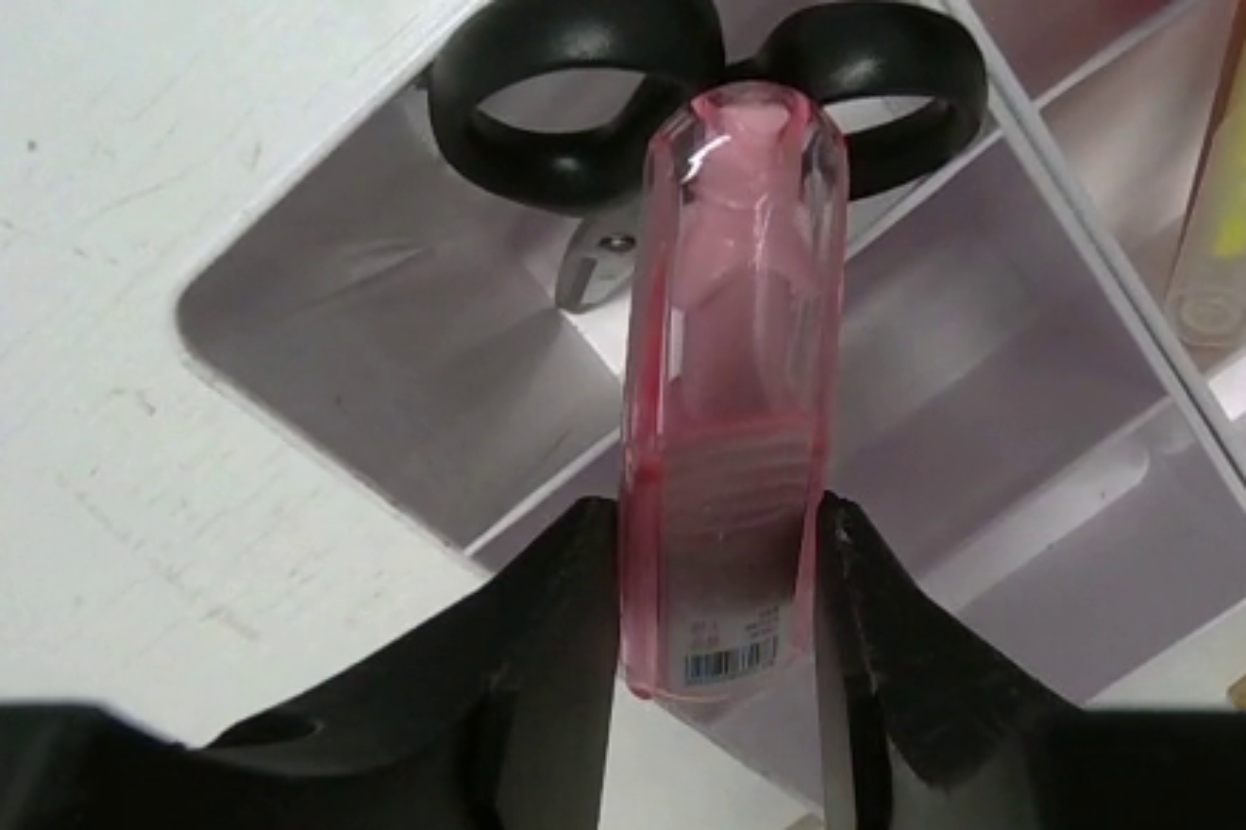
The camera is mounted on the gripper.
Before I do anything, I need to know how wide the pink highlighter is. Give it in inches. 1.0 inches
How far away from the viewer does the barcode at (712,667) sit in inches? 5.7 inches
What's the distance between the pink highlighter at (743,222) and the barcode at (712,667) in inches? 2.3 inches
